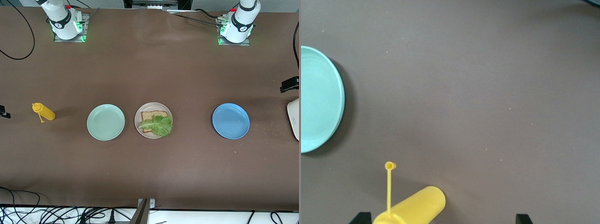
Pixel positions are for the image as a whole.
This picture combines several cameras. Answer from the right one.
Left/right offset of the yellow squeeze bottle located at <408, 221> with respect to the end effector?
Probably 2.0 in to the left.

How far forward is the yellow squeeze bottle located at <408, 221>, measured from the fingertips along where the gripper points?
Around 4.5 in to go.

